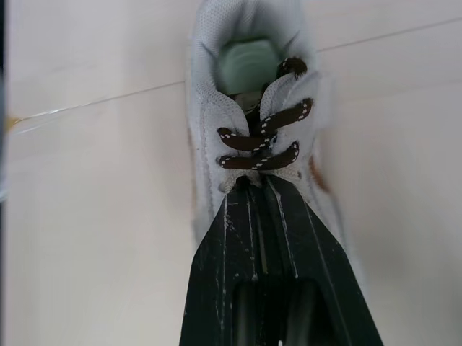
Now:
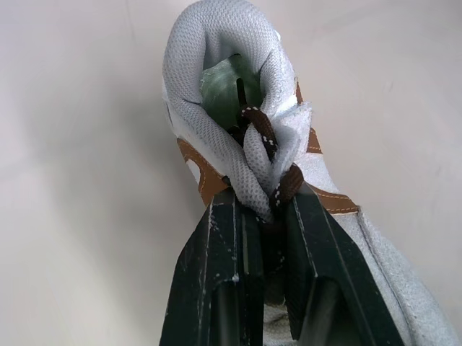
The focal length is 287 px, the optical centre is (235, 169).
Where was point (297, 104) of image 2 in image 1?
moved
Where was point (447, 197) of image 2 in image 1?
out of view
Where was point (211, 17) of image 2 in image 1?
out of view
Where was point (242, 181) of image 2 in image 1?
moved
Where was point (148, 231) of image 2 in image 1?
[302, 172]
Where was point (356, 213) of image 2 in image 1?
on the gripper
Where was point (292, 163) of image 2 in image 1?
moved
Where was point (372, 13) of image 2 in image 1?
out of view
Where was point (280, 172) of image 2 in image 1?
moved
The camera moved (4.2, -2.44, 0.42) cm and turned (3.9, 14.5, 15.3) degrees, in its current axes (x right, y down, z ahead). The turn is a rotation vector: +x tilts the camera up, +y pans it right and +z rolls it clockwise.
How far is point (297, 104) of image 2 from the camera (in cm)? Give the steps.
Match in image 1: it moved, so can't triangulate
Estimated depth ≈ 9.8 cm
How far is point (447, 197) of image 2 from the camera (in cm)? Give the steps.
Match in image 1: out of view, so can't triangulate
Estimated depth ≈ 15.6 cm
